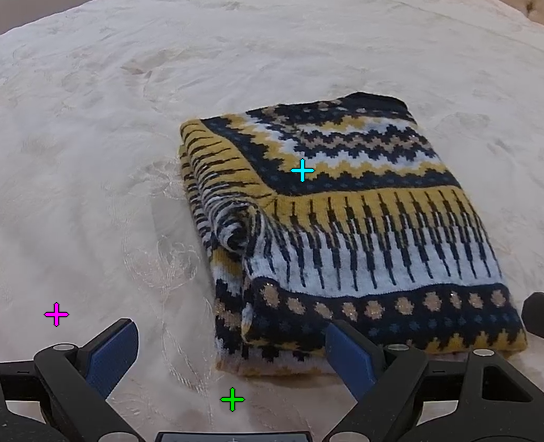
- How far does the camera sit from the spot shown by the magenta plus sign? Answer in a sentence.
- The depth of the spot shown by the magenta plus sign is 23.9 cm.
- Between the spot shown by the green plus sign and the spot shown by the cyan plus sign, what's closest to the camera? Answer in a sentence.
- Looking at the spot shown by the green plus sign and the spot shown by the cyan plus sign, what sits nearer the lens is the spot shown by the green plus sign.
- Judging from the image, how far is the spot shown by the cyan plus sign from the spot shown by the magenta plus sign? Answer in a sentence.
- The 3D distance between the spot shown by the cyan plus sign and the spot shown by the magenta plus sign comes to 20.8 cm.
